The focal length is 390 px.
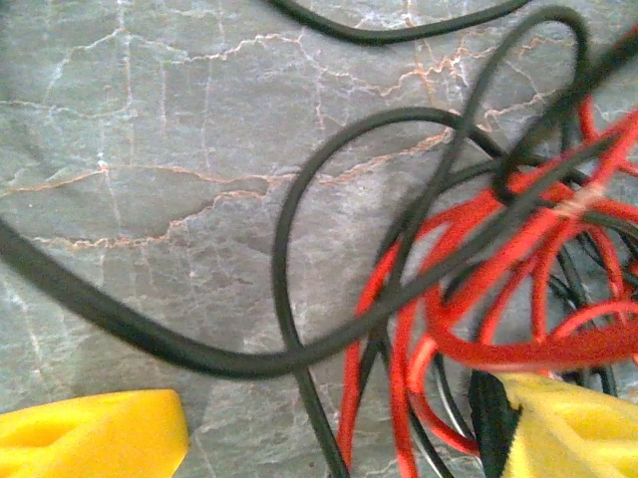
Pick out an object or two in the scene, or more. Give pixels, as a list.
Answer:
- cables (449, 299)

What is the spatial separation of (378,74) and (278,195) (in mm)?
42

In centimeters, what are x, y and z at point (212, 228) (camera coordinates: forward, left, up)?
(9.3, 2.4, 0.3)

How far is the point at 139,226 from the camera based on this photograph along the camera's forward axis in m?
0.089

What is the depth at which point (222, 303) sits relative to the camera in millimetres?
93

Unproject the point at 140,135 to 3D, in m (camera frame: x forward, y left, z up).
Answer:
(0.089, 0.040, 0.024)

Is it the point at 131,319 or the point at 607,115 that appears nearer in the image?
the point at 131,319

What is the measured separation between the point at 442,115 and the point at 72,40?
0.091m

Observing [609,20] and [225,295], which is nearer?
[225,295]

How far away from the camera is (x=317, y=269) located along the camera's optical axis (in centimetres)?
9.8

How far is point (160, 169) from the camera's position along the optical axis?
90mm

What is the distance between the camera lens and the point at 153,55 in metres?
0.090

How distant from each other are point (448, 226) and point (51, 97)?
0.100m

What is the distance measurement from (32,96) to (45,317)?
4.8 centimetres

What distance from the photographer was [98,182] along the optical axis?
0.087m

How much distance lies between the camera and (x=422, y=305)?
0.344ft

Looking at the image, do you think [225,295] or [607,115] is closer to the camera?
[225,295]

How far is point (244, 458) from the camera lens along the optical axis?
3.70 inches
